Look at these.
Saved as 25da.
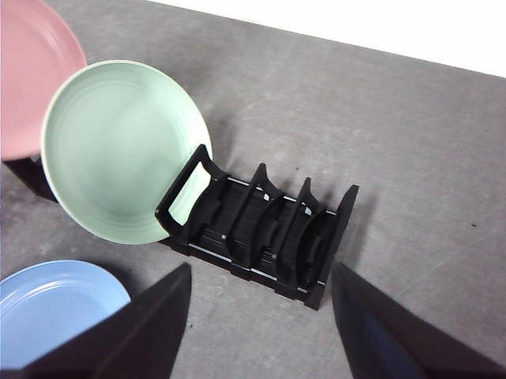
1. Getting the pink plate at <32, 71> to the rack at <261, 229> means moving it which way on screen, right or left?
Right.
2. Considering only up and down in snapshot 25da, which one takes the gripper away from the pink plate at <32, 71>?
Down.
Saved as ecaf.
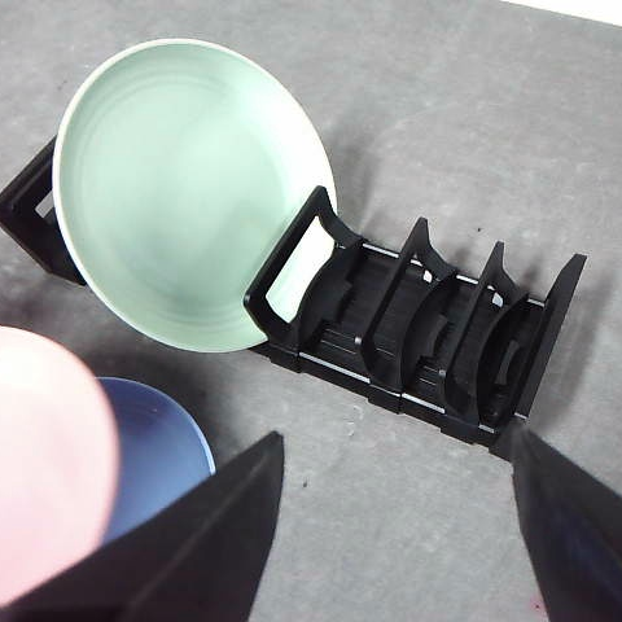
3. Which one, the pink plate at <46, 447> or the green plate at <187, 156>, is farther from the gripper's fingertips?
The green plate.
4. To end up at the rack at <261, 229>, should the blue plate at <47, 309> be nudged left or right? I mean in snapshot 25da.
Right.
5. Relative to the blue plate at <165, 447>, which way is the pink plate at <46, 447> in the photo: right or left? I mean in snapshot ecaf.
Left.
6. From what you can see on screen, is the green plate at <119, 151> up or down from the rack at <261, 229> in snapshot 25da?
Up.
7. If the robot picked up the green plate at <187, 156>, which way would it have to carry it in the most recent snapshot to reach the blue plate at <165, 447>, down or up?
Down.
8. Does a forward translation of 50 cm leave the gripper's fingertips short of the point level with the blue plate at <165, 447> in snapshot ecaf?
Nope.
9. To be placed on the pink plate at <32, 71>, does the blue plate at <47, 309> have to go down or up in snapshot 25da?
Up.
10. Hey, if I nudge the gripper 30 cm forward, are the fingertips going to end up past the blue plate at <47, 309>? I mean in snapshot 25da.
Yep.
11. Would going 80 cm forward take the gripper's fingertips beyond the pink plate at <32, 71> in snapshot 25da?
Yep.
